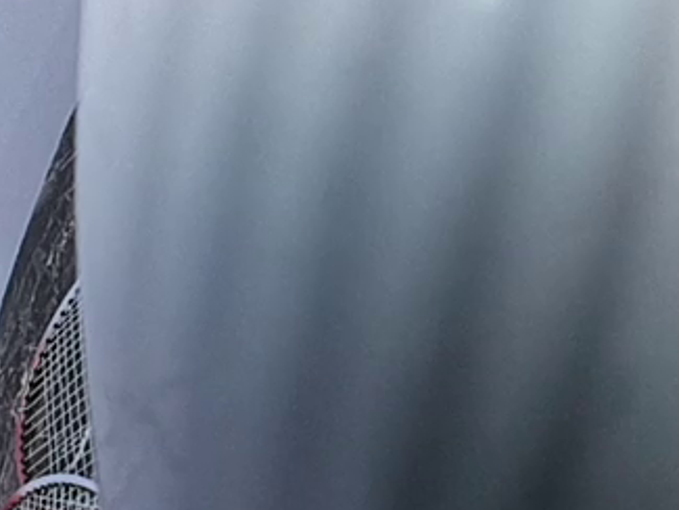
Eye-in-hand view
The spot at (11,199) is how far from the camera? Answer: I'd estimate 592 mm.
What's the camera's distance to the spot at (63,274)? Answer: Its depth is about 500 mm.
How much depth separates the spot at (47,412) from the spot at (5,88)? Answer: 139 mm, approximately.
